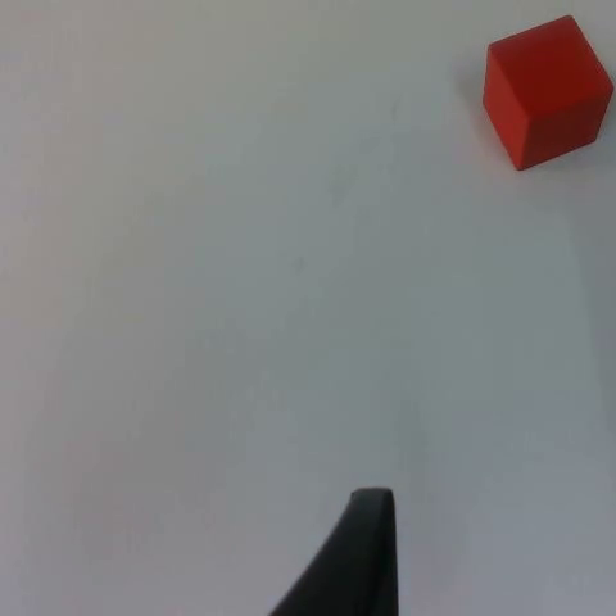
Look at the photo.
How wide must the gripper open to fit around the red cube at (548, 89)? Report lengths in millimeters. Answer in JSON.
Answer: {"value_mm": 64}
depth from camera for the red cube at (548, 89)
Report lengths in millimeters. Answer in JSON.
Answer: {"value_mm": 390}
